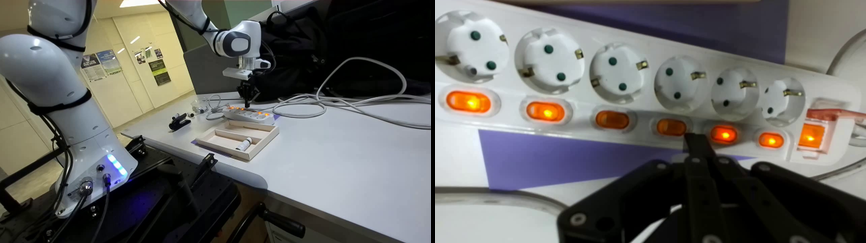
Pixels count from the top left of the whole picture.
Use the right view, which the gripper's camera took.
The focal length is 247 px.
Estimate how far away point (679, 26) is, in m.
0.199
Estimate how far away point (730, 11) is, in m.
0.207
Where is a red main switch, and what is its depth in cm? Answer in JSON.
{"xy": [811, 136], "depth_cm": 20.7}
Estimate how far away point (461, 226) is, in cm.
18.7
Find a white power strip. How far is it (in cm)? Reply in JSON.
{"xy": [651, 98], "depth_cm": 16.7}
